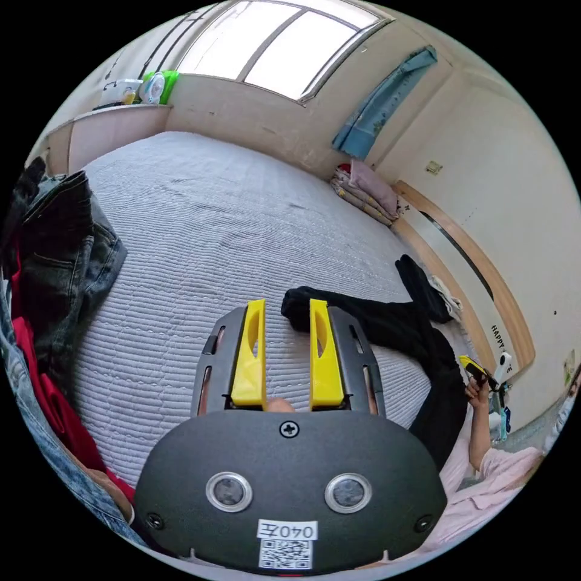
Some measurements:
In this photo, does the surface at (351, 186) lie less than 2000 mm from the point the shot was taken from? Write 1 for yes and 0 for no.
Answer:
1
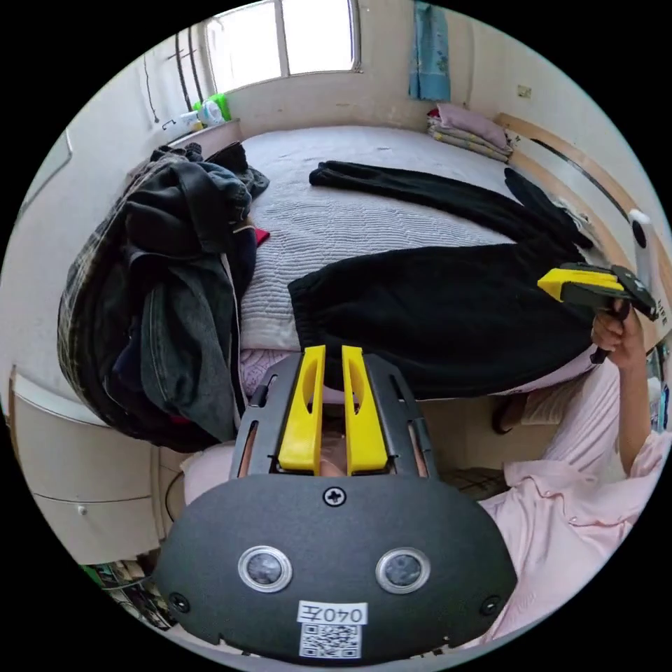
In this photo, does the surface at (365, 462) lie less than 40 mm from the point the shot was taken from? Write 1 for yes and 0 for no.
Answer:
0
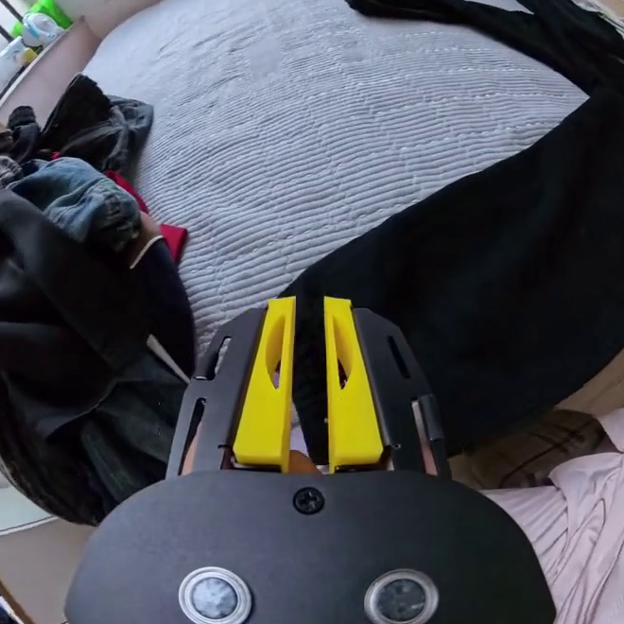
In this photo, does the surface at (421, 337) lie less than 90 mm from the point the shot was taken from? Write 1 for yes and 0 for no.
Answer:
0
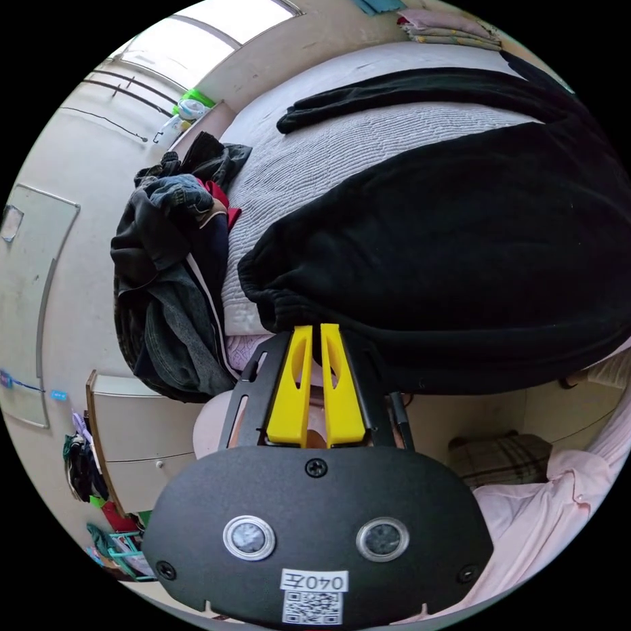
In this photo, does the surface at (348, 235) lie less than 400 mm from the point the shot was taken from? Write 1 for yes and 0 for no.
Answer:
1
